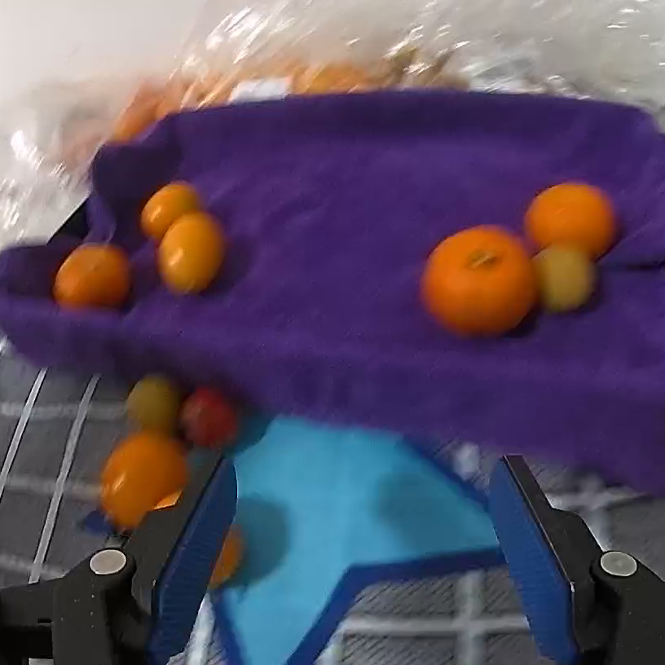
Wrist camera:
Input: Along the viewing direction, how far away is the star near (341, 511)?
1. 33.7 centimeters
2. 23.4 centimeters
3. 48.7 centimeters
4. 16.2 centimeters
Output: 4. 16.2 centimeters
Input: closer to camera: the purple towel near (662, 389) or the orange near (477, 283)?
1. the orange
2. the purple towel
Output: 2. the purple towel
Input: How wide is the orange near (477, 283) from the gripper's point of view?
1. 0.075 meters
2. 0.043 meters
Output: 2. 0.043 meters
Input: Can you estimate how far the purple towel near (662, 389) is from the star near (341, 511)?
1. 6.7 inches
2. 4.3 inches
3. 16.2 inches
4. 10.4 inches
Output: 2. 4.3 inches
